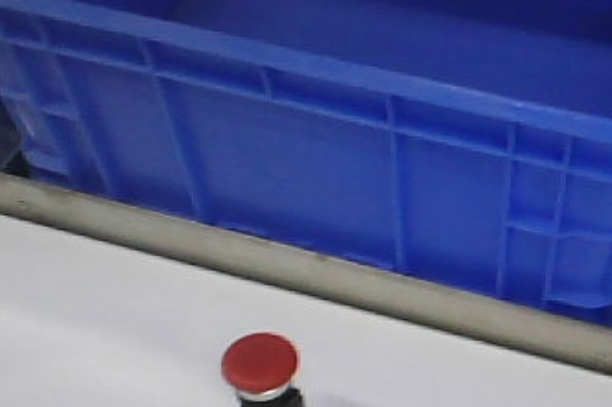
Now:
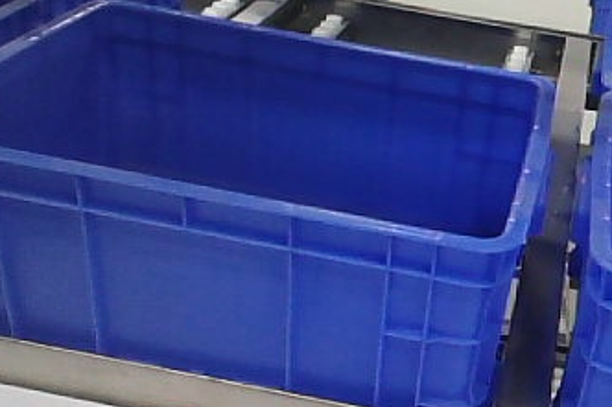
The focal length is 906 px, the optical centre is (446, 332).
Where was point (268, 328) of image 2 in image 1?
[375, 206]
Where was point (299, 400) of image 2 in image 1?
[413, 284]
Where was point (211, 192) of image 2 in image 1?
[294, 56]
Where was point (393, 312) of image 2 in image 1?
[518, 199]
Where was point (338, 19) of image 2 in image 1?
out of view
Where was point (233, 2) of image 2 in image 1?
out of view
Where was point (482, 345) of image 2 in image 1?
out of view
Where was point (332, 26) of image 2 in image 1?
out of view
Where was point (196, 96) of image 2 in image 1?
out of view
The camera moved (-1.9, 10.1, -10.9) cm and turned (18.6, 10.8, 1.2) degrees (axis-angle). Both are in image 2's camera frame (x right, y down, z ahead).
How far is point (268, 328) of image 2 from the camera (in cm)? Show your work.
In image 1: (375, 206)
Lens distortion: small
With the camera's turn undone = (375, 206) rotated by (-18.6, -10.8, -1.2) degrees = (196, 508)
Shift in y = 508 - 328 = 180 px
Pixels from centre = 508 - 332 = 176 px
Depth = (focal length * move down - pixels from centre * move ahead) / shift = (906 * 10.1 - 176 * (-10.9)) / 180 = (9150.6 - (-1918.4)) / 180 = 11069 / 180 = 61.5 cm
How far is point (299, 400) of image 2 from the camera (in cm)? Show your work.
In image 1: (413, 284)
Lens distortion: small
With the camera's turn undone = (413, 284) rotated by (-18.6, -10.8, -1.2) degrees = (235, 591)
Shift in y = 591 - 400 = 191 px
Pixels from centre = 591 - 332 = 259 px
Depth = (focal length * move down - pixels from centre * move ahead) / shift = (906 * 10.1 - 259 * (-10.9)) / 191 = (9150.6 - (-2823.1)) / 191 = 11973.7 / 191 = 62.7 cm
